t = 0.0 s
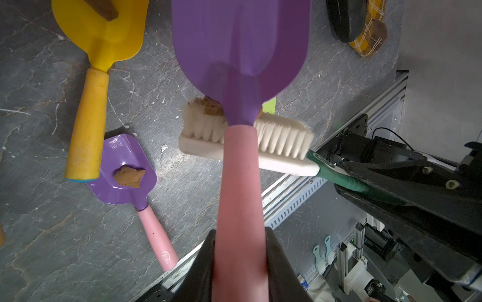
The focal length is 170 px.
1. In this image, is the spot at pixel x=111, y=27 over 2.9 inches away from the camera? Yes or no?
yes
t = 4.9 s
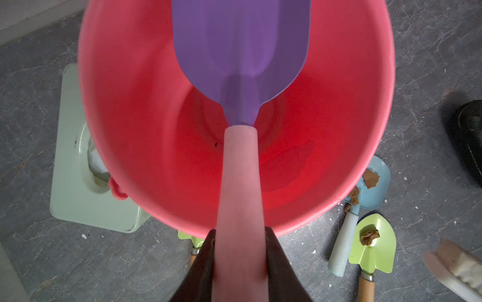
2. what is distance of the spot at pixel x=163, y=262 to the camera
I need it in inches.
approximately 12.3 inches
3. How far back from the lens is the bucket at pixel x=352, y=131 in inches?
approximately 5.1 inches
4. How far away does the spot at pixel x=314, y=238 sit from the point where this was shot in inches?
approximately 12.2 inches
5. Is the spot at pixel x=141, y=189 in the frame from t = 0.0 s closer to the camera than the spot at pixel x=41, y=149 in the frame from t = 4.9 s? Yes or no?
yes
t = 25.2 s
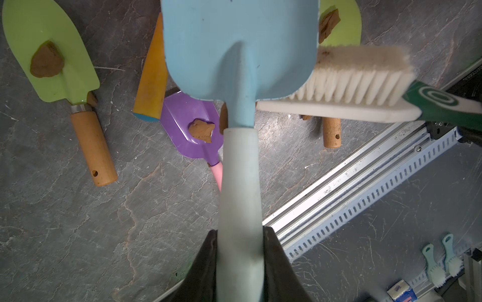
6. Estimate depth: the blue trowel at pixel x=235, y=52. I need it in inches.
approximately 3.3 inches
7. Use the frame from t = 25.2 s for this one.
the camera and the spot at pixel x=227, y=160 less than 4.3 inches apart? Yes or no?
yes
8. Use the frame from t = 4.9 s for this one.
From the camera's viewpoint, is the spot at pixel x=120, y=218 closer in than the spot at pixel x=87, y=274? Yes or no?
yes
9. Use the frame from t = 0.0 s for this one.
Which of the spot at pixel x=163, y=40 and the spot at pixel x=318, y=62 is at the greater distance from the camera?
the spot at pixel x=318, y=62
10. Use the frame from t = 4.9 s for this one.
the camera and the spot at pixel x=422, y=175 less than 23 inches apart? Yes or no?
yes
